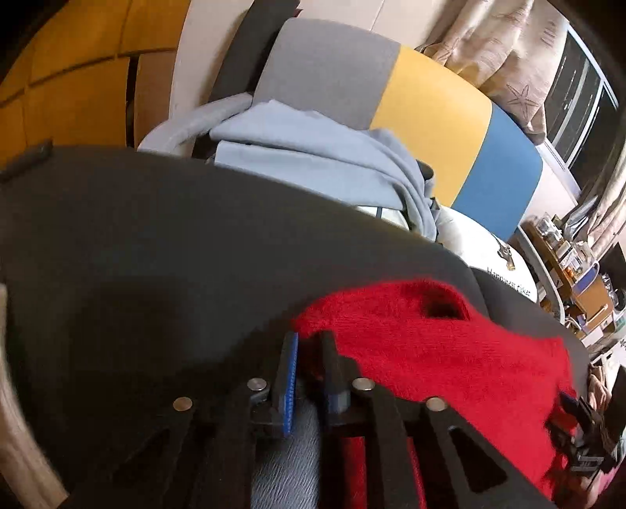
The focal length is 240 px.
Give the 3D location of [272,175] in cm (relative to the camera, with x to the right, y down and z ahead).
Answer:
(-6.8, -17.9, 42.9)

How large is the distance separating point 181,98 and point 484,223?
54.70 inches

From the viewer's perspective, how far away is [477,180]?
649 mm

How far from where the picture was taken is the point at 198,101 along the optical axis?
0.79m

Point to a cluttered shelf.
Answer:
(578, 274)

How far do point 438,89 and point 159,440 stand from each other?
0.88 m

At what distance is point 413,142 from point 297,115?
361mm

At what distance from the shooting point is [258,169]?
1.395 ft

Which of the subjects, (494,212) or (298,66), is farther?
(494,212)

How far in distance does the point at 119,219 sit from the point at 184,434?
19.0 centimetres

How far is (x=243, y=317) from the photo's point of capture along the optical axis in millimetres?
152

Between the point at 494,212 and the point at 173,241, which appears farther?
the point at 494,212

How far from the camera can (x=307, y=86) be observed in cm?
55.8

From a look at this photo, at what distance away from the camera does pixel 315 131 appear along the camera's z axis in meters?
0.50

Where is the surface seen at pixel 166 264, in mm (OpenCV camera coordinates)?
(-104, -4, 155)

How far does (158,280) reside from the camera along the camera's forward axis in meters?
0.15

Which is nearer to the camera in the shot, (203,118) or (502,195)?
(203,118)

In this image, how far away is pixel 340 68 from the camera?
51.0cm
